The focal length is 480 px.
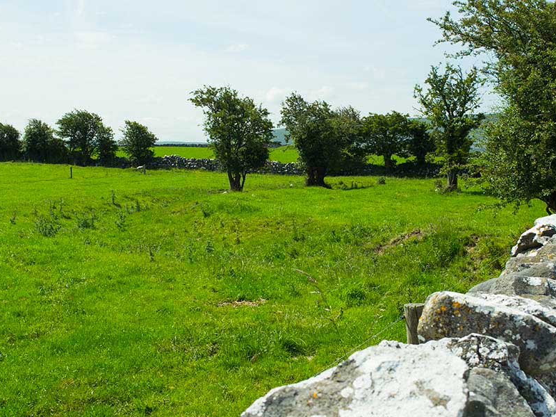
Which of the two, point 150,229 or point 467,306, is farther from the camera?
point 150,229

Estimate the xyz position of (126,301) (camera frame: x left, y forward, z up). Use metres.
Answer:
(3.98, 12.78, -2.46)

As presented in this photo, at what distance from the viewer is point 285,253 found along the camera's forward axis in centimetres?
1830

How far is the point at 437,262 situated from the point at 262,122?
100 ft

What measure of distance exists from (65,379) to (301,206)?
19726mm

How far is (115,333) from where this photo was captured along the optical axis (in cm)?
1051

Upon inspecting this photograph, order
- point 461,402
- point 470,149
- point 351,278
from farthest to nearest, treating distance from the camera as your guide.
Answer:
point 470,149
point 351,278
point 461,402

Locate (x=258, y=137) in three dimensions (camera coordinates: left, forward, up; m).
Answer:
(1.71, 43.62, 6.47)

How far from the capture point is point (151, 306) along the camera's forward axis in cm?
1240

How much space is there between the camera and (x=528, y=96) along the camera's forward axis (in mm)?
13081

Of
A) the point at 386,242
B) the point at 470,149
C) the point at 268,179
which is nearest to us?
the point at 386,242

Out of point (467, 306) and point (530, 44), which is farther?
point (530, 44)

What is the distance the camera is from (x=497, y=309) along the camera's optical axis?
3.40m

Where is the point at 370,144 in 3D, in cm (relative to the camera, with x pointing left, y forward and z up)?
(-1258, 6438, 870)

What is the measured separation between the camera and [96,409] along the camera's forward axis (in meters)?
7.66

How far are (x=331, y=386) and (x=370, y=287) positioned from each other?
11.2m

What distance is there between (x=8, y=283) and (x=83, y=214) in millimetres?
14398

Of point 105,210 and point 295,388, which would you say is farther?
point 105,210

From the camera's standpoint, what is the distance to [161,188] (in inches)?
1700

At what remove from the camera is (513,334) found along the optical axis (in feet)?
11.0

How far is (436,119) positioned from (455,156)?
123 inches

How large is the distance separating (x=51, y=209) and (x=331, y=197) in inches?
676

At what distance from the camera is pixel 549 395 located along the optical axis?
294 cm
